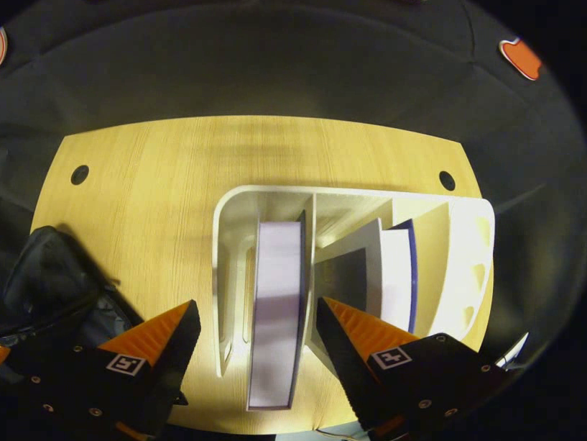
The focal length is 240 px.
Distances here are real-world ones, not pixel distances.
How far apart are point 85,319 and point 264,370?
37.5 centimetres

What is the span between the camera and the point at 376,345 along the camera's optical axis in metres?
0.090

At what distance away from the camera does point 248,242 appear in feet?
1.097

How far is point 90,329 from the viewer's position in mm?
245

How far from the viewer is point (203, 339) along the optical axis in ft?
0.959

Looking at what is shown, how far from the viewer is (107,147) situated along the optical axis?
350 millimetres

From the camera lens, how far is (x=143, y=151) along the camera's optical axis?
1.179 ft

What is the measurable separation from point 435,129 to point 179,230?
0.590 m

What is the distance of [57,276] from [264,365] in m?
0.373

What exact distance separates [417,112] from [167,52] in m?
0.455

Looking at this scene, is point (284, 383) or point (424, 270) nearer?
point (284, 383)

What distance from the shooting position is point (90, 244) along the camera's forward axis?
29.4 centimetres

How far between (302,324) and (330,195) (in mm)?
120

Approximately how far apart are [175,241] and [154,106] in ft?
0.981

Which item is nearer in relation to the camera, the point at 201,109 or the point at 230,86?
the point at 230,86

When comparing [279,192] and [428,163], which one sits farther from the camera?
[428,163]

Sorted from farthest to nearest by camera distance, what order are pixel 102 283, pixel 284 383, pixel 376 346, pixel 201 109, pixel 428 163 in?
1. pixel 428 163
2. pixel 201 109
3. pixel 102 283
4. pixel 284 383
5. pixel 376 346

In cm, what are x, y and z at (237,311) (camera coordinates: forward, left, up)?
(31.3, 7.8, -15.5)

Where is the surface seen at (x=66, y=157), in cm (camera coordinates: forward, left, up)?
(32.3, 52.7, 16.9)

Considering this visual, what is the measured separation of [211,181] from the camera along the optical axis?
364 millimetres

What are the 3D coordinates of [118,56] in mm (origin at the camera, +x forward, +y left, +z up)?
(172, 234, 273)

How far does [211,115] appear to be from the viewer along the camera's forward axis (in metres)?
0.397

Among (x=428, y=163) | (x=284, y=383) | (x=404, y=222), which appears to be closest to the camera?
(x=284, y=383)
